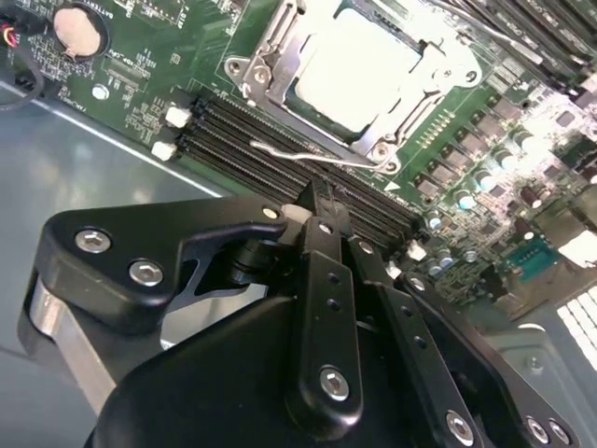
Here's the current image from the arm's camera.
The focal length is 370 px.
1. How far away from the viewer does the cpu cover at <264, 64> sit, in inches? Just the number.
6.5
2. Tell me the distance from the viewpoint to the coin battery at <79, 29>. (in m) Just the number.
0.160
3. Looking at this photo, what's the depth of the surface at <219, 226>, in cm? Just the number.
9.4
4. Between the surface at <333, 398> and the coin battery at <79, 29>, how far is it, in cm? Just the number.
18.2
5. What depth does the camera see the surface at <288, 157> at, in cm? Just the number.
19.6
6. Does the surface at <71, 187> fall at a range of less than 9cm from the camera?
No.
